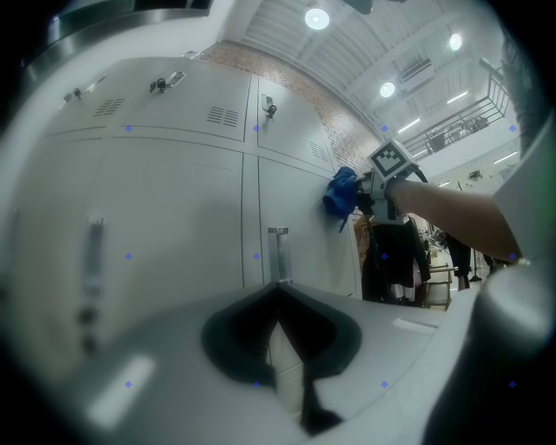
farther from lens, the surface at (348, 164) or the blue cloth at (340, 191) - The surface at (348, 164).
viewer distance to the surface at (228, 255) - 7.0 in.
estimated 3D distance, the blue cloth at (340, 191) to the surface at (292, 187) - 4.6 in.
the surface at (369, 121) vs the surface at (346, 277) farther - The surface at (369, 121).
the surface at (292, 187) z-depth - 10.9 in.
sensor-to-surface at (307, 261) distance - 9.6 in.
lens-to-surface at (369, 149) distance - 112.1 in.
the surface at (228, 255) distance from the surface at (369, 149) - 163.6 in.
